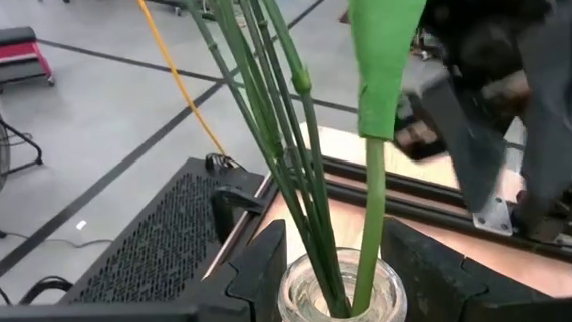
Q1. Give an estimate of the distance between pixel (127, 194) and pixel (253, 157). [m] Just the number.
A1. 0.67

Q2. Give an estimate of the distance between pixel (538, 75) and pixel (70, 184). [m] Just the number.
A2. 1.99

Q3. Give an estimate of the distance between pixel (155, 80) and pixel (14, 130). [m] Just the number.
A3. 1.05

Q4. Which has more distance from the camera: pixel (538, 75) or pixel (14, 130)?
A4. pixel (14, 130)

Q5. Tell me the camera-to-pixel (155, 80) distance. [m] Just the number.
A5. 2.61

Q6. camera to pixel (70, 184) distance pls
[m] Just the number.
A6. 1.70

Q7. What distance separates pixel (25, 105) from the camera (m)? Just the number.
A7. 2.28

